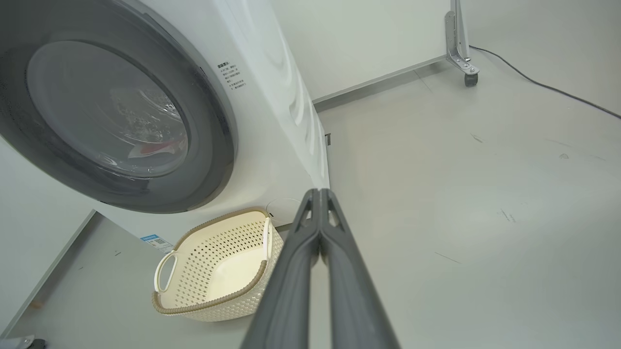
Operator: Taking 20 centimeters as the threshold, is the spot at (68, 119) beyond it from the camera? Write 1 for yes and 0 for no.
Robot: 1
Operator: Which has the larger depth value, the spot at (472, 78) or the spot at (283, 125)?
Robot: It would be the spot at (472, 78).
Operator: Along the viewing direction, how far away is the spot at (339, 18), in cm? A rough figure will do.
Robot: Approximately 85 centimeters.
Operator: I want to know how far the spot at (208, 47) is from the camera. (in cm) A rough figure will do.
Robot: The spot at (208, 47) sits about 37 centimeters away.
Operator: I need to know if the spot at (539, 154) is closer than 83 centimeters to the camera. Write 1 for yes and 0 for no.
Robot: 1
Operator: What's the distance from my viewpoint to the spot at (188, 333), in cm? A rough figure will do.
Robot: Maybe 57 centimeters.
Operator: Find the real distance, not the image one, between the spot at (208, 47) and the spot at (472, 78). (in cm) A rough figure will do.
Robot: They're about 85 centimeters apart.
